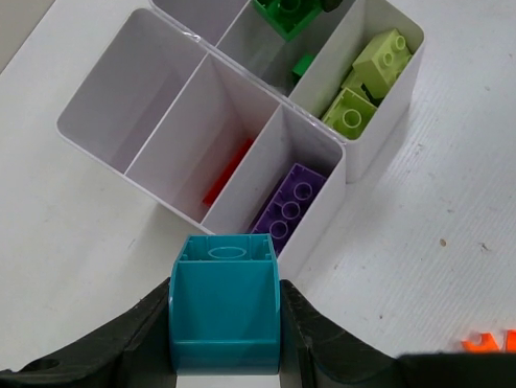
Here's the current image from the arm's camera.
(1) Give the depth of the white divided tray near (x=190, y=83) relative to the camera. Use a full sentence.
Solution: The white divided tray near (x=190, y=83) is at a depth of 25.1 cm.
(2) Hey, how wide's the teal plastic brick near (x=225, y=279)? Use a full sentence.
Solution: The teal plastic brick near (x=225, y=279) has a width of 3.3 cm.
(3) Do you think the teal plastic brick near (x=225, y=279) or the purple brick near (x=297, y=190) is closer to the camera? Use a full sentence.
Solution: Of the two, the teal plastic brick near (x=225, y=279) and the purple brick near (x=297, y=190), the one nearest the camera is the teal plastic brick.
